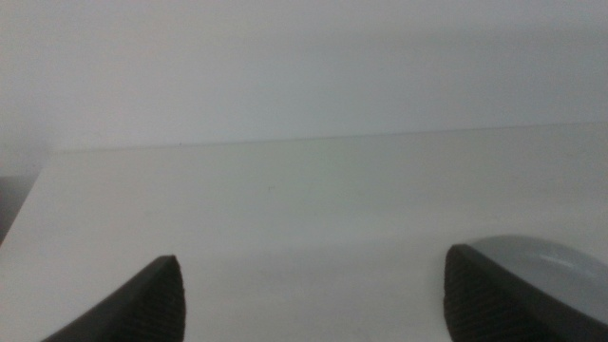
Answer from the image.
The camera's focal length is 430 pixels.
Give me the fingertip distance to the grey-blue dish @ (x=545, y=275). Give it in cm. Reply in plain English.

I estimate 38.9cm.

